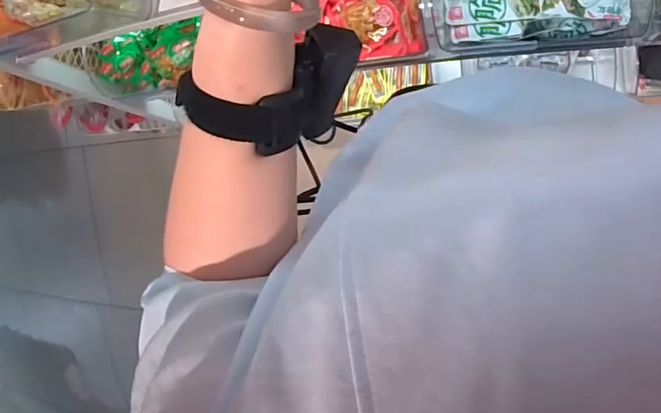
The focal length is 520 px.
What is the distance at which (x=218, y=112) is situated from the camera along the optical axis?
0.255 metres

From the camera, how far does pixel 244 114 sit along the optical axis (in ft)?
0.847

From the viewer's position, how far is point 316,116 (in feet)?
1.020

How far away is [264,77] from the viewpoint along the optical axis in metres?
0.247

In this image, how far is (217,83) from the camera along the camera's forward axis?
247mm

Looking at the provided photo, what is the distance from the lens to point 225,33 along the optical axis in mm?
234

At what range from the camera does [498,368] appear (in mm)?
168

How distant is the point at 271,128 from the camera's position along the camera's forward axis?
0.882 ft
